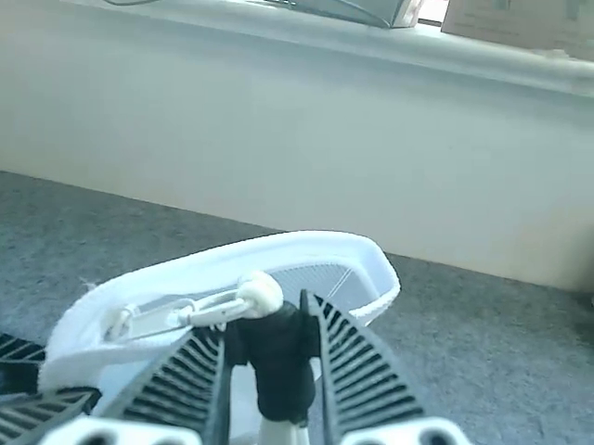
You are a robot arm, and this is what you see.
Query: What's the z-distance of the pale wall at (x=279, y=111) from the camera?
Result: 53.1 centimeters
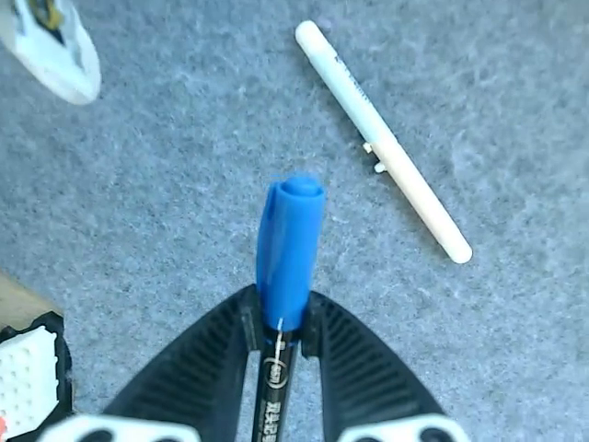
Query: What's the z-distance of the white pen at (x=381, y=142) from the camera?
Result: 20.0 centimeters
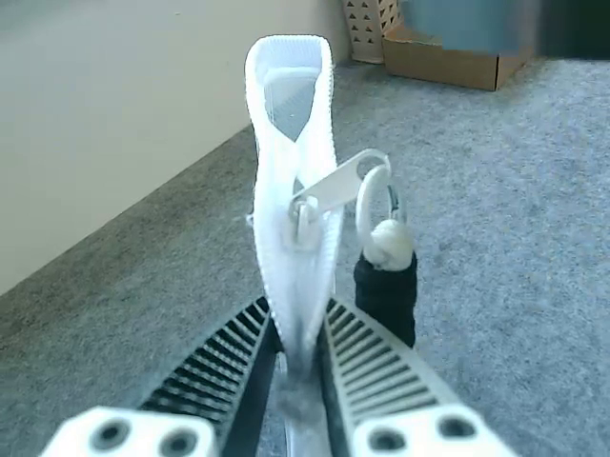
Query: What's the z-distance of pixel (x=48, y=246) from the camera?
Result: 57.9 centimeters
